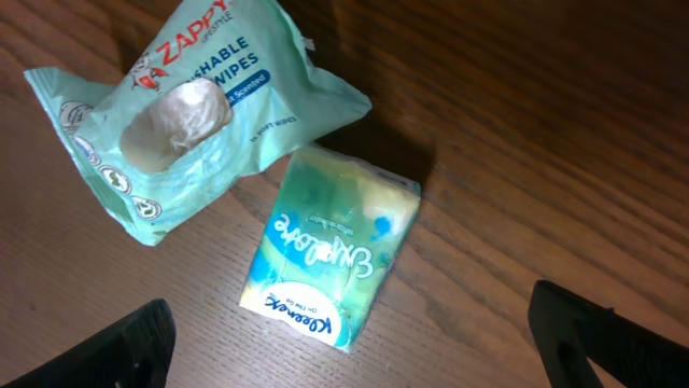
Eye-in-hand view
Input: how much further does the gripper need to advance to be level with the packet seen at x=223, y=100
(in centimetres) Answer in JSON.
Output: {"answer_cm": 4.9}
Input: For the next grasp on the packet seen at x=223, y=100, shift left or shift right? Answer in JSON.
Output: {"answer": "left"}
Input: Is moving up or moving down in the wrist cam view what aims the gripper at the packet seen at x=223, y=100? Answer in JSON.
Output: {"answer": "up"}
